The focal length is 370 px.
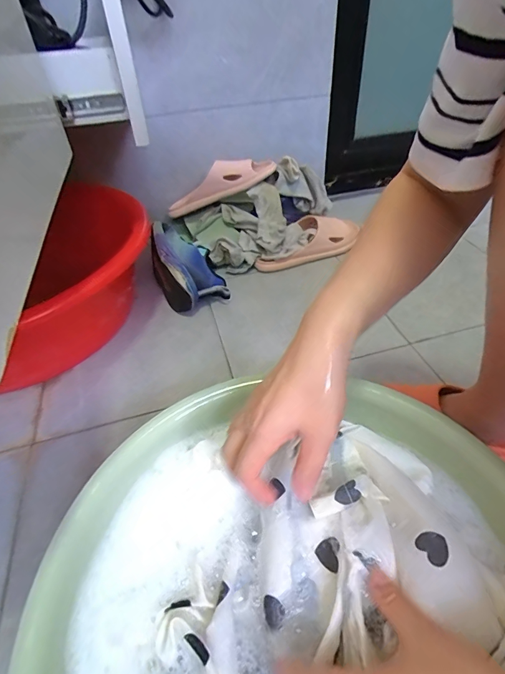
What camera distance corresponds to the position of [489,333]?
386 millimetres

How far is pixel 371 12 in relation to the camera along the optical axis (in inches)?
35.68

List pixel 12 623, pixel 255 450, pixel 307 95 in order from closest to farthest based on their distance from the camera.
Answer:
pixel 255 450, pixel 12 623, pixel 307 95

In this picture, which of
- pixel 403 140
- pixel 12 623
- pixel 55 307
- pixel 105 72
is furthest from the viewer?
pixel 403 140

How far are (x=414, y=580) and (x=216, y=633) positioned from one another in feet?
0.495

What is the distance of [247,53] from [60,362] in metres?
0.727

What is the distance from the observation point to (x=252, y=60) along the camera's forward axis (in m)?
0.796

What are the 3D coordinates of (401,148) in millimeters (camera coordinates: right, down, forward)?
(449, -567, 1127)

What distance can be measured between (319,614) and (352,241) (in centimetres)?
70.6

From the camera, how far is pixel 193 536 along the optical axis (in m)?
0.335

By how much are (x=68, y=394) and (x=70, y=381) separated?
0.029m

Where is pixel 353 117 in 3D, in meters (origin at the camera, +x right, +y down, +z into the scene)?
(0.271, -0.589, 1.007)

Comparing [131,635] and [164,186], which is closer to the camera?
[131,635]

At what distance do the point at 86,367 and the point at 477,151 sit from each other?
596 mm

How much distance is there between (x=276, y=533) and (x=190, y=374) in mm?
327

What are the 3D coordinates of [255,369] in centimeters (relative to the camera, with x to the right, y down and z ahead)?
(0.5, 5.2, 60.6)

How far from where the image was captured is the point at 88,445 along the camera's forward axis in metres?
0.521

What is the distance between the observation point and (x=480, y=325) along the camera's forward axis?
63.9 centimetres

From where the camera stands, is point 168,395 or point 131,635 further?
point 168,395

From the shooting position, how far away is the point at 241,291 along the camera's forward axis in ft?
2.463

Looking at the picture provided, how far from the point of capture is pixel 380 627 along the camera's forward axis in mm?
264

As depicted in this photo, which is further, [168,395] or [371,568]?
[168,395]

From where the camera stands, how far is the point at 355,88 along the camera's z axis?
97.0 cm
